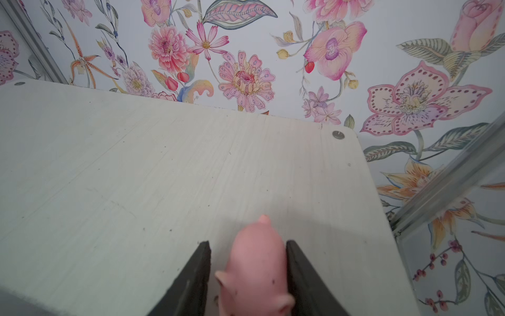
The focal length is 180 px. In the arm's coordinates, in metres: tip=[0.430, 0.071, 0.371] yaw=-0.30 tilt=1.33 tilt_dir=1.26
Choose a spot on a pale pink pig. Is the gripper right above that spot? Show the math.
Pale pink pig: at (257, 263)
Spot straight below the gripper: (244, 250)
Offset right in the picture ≈ 0.005 m
Offset up in the picture ≈ -0.011 m
Picture right, in the arm's axes = (cos(yaw), sin(yaw)) = (cos(-0.30), sin(-0.30)) = (0.955, -0.296)
Picture up, in the arm's axes = (-sin(yaw), cos(yaw)) = (0.296, 0.955)
Move = offset right × picture right + offset up × picture up = 0.005 × (0.955, -0.296) + (-0.011) × (0.296, 0.955) = (0.002, -0.012) m
New position = tip + move = (0.430, 0.071) + (0.002, -0.012) = (0.432, 0.059) m
Distance to move = √(0.002² + (-0.012)²) = 0.012 m
Lined up (within 0.02 m)? 0.012 < 0.02, so yes
